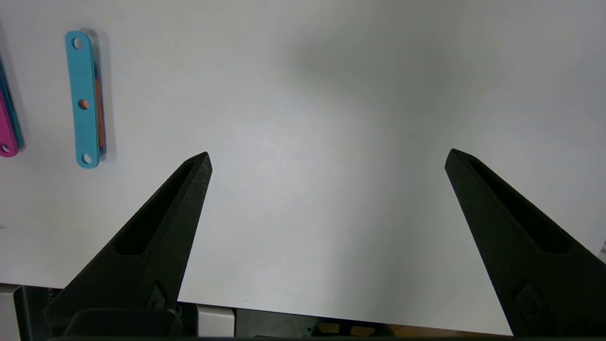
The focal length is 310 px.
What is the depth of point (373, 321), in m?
0.34
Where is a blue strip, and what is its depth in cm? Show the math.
Position in the image: (81, 60)
Endpoints: (77, 31), (90, 168)
Size in pixels = √((90 − 77)² + (168 − 31)²) = 138 px
Physical size ≈ 11.6 cm
Distance from the camera = focal length × physical size ÷ size in pixels = 310 × 11.6 ÷ 138 = 26.1 cm
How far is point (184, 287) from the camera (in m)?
0.34
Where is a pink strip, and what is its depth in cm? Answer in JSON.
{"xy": [9, 148], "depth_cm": 28.3}
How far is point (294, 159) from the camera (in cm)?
28.9
